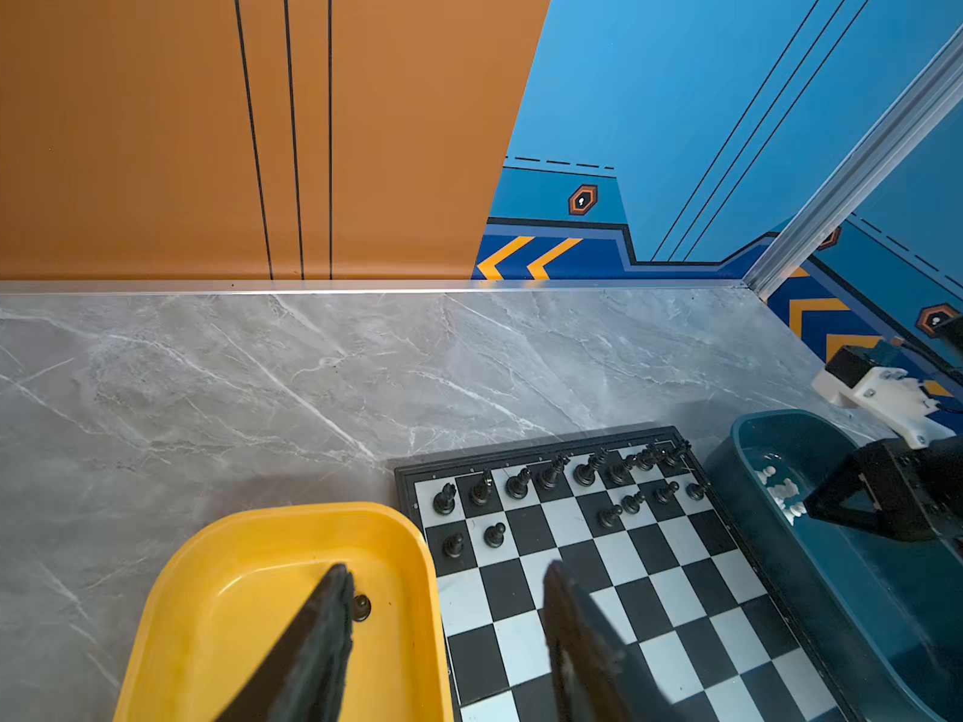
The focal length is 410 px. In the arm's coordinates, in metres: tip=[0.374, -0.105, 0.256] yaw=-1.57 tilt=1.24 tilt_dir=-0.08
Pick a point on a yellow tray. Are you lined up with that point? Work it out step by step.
Yellow tray: at (236, 582)
Spot straight below the gripper: (365, 708)
Error right in the image ≈ -0.099 m
Error up in the image ≈ 0.064 m
Image right, in the arm's axes = (cos(yaw), sin(yaw)) = (cos(-1.57), sin(-1.57)) = (0.001, -1.000)
Image up, in the arm's axes = (-sin(yaw), cos(yaw)) = (1.000, 0.001)
Move = error right × image right + error up × image up = -0.099 × (0.001, -1.000) + 0.064 × (1.000, 0.001) = (0.064, 0.099) m
New position = tip + move = (0.374, -0.105) + (0.064, 0.099) = (0.438, -0.006) m
Length of the move = √(0.064² + 0.099²) = 0.118 m
Lined up (within 0.02 m)? 0.118 ≥ 0.02, so no
